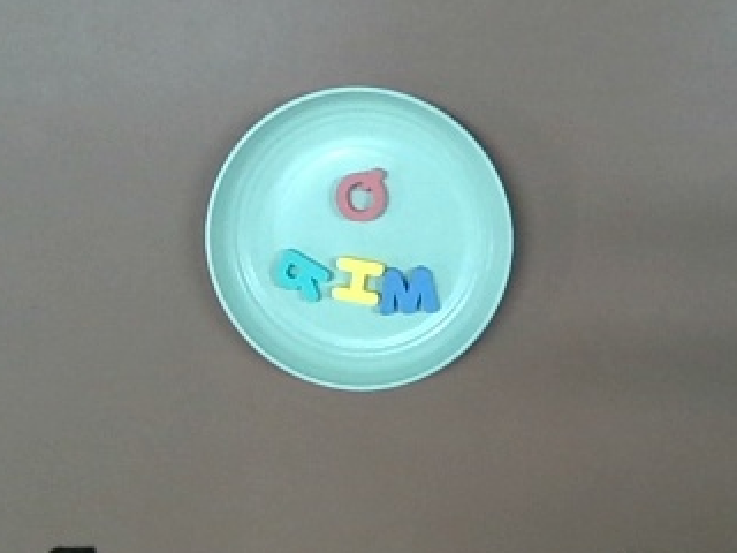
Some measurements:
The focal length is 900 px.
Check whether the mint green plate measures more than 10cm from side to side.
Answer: yep
